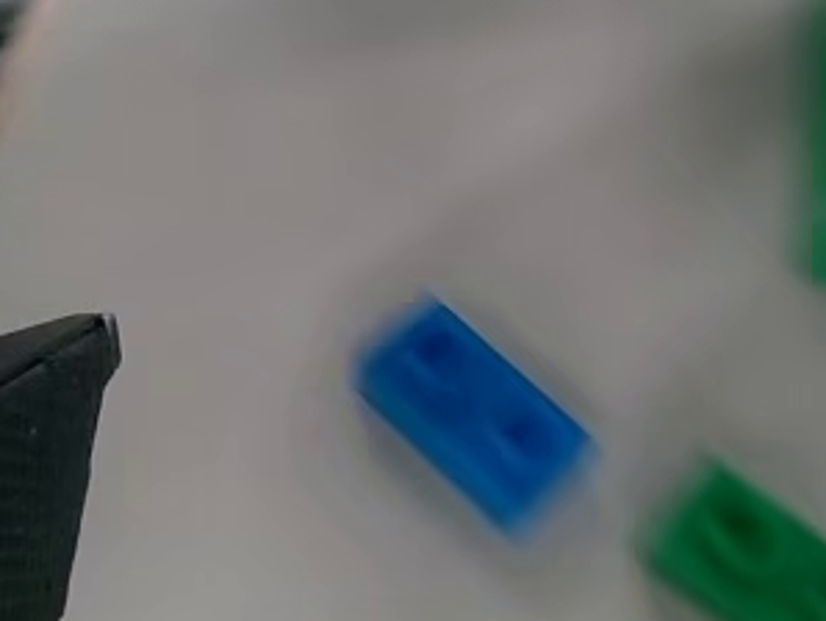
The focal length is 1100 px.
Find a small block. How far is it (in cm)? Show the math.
Position in the image: (486, 425)
Edges: (386, 331), (556, 494)
Span in pixels = sqrt((556 - 386)^2 + (494 - 331)^2) = 236 px
True span ≈ 3.2 cm
Depth = focal length * true span / span in pixels = 1100 * 3.2 / 236 = 14.9 cm
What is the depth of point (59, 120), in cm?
18.1
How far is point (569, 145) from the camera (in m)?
0.187
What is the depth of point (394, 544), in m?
0.149
